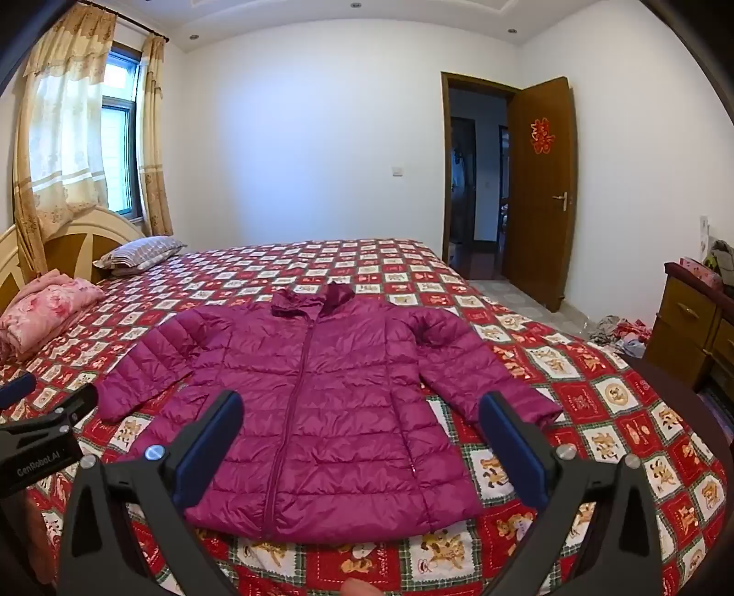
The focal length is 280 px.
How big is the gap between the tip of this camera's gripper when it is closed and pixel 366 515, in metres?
0.18

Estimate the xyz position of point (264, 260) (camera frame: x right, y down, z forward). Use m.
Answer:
(-0.433, -0.249, 1.220)

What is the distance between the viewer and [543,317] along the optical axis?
190.0 cm

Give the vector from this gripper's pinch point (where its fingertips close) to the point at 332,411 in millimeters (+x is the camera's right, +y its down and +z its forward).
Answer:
(-35, 96, 234)

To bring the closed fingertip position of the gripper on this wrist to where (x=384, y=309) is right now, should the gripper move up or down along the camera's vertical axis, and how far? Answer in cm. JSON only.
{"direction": "up", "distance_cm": 4.8}

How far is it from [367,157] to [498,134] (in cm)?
279.5

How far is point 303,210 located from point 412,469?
2299 millimetres

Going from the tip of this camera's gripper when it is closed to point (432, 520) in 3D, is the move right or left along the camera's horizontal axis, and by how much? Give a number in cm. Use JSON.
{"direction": "right", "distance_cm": 7.3}

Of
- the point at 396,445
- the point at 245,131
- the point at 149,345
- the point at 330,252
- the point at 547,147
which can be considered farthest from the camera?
the point at 245,131

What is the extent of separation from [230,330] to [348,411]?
314 millimetres

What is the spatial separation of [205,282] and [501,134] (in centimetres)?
449.9

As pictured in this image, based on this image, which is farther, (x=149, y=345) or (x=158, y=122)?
(x=158, y=122)

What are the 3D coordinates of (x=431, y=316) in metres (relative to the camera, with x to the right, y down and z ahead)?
(0.145, 0.003, 0.534)

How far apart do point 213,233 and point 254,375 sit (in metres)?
2.28

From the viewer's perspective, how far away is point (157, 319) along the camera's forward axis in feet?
2.25

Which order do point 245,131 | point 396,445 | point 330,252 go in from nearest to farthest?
point 396,445, point 330,252, point 245,131

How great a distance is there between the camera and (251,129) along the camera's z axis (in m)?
1.86

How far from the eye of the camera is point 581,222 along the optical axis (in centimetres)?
153.3

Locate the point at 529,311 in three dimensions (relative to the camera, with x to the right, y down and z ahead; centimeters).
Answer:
(144.9, -2.5, 202.8)

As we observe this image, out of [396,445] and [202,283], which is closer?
[396,445]

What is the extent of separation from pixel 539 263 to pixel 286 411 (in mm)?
2541

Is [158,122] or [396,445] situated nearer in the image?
[396,445]

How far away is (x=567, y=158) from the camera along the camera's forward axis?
1.39m

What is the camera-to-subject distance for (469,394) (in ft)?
1.27

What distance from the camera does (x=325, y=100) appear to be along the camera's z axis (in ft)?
5.99

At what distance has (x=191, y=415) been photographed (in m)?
0.35

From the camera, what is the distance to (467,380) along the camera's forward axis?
0.41 m
